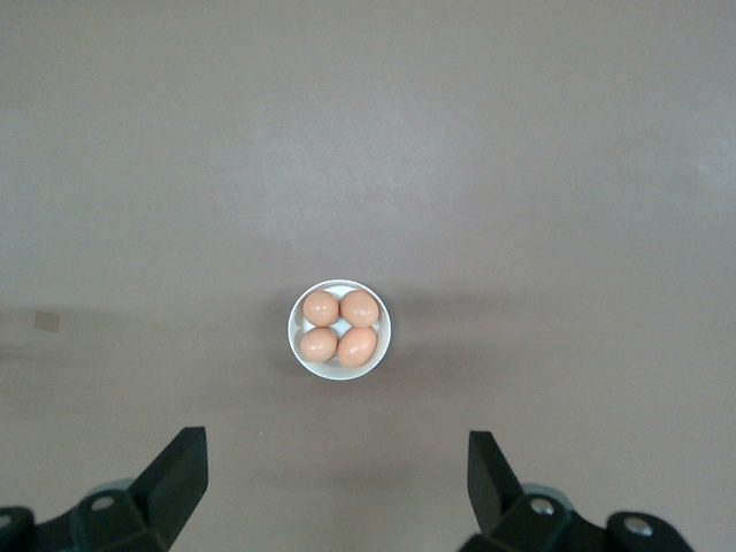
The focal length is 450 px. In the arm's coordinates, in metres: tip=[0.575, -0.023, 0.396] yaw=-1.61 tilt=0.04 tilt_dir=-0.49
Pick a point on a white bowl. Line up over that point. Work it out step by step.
White bowl: at (330, 370)
Going straight down, the gripper lands at: (354, 303)
Gap right in the picture ≈ -0.030 m
Gap up in the picture ≈ -0.080 m
Picture right, in the arm's axes = (cos(yaw), sin(yaw)) = (cos(-1.61), sin(-1.61)) = (-0.039, -0.999)
Picture up, in the arm's axes = (-sin(yaw), cos(yaw)) = (0.999, -0.039)
Move = gap right * picture right + gap up * picture up = -0.030 * (-0.039, -0.999) + (-0.080) * (0.999, -0.039) = (-0.079, 0.033) m
Goal = tip + move = (0.575, -0.023) + (-0.079, 0.033) = (0.496, 0.010) m
Length of the move = sqrt((-0.079)^2 + 0.033^2) = 0.086 m
Already lined up (within 0.02 m)? 0.086 >= 0.02, so no
